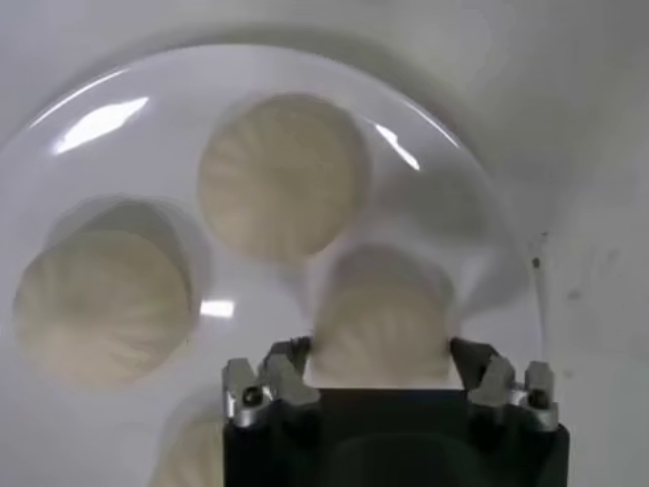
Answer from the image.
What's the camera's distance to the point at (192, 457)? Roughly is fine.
It's 0.24 m away.
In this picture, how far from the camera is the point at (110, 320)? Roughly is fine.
0.21 m, roughly.
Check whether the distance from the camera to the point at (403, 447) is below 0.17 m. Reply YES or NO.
YES
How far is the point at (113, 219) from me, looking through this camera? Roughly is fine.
I'd estimate 0.24 m.
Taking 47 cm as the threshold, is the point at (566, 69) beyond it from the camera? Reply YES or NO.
NO
